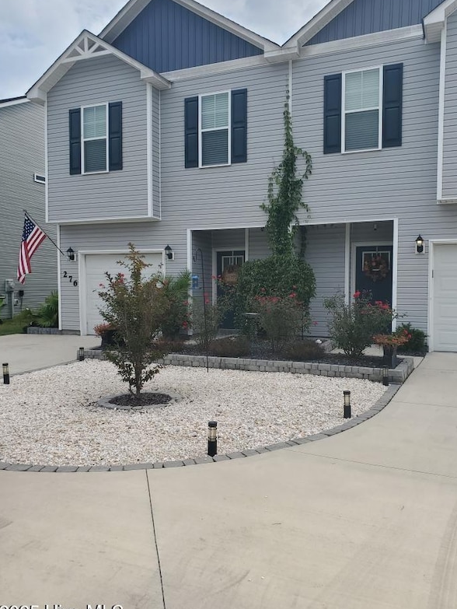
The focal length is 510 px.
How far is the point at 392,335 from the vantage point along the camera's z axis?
856 cm

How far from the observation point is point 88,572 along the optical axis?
282 centimetres

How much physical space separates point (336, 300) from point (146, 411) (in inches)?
198

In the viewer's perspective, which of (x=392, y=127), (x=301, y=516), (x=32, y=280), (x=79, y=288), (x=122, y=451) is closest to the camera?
(x=301, y=516)

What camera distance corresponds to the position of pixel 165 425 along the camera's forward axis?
557 centimetres

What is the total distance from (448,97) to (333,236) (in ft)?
12.7

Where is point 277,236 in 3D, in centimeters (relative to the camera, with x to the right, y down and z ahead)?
(107, -150, 1133)

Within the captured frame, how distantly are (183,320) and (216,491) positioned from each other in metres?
6.99

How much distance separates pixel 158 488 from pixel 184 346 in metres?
6.45

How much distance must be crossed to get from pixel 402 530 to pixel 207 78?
11.0m

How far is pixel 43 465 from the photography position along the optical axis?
14.6ft

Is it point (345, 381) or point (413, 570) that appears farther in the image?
point (345, 381)

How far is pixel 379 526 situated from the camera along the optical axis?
3345 millimetres

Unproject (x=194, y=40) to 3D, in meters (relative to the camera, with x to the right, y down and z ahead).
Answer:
(-0.79, -6.16, 12.08)

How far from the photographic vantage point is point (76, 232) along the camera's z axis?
1343 centimetres

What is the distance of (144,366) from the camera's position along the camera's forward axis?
6607mm

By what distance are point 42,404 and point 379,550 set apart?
15.8 feet

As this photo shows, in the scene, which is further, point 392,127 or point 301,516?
point 392,127

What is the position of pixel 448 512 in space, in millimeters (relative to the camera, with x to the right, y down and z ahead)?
(1518, 1435, 3523)

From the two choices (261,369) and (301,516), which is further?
(261,369)

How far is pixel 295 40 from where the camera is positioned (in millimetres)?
10837

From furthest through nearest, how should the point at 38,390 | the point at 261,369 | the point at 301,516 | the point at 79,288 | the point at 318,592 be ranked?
the point at 79,288 → the point at 261,369 → the point at 38,390 → the point at 301,516 → the point at 318,592

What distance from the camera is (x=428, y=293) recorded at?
10.2m
